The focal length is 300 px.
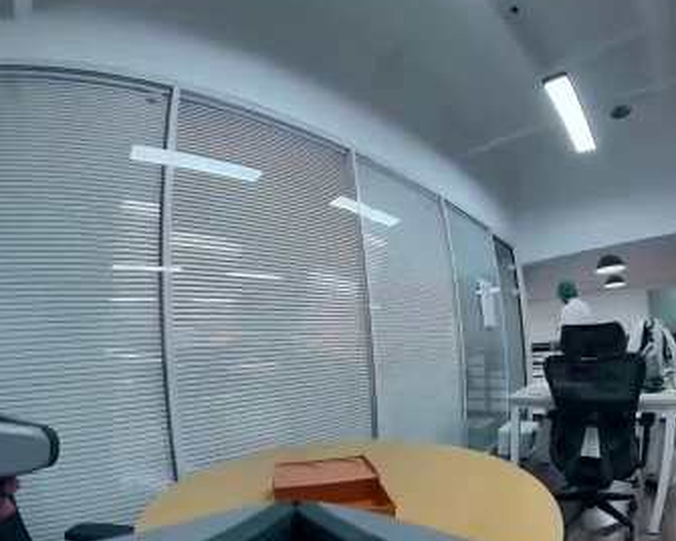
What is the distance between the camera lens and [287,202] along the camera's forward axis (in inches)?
62.32

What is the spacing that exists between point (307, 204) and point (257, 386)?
978 millimetres

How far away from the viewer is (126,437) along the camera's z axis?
808 mm

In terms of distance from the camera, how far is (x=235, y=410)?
109.5 cm

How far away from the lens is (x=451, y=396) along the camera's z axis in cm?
216.2

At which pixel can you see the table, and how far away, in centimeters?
(469, 503), 50.5 centimeters

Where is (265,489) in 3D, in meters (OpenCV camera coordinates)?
(-0.182, 0.555, 0.631)

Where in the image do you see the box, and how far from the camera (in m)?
[329,481], 0.544 m

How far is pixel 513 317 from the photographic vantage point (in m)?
3.500

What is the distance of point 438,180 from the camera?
2777mm

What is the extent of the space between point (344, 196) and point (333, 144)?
0.353 meters

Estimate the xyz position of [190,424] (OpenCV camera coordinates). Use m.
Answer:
(-0.559, 0.562, 0.962)

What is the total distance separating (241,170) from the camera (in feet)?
4.768

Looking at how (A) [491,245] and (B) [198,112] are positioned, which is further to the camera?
(A) [491,245]

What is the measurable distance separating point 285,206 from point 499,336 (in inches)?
103.52

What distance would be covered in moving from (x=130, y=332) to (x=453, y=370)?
2.187m

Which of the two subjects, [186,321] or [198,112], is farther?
[198,112]

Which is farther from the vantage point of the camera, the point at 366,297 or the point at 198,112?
the point at 366,297

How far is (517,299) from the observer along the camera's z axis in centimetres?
373.2
